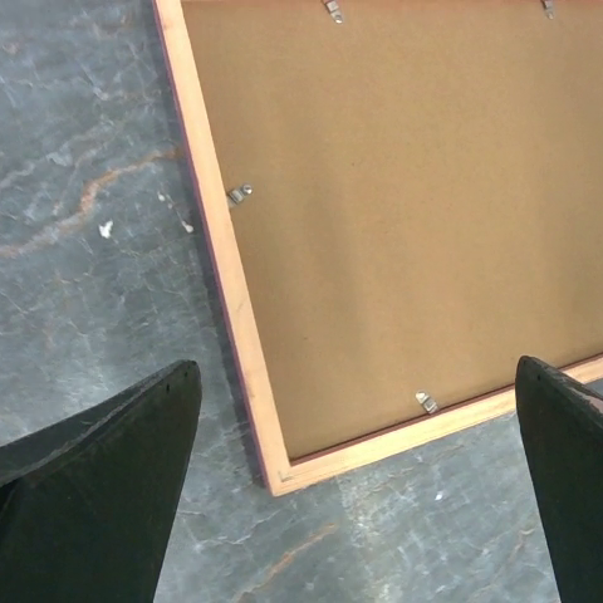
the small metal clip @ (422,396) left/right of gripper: right
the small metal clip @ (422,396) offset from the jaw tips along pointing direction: 11 cm
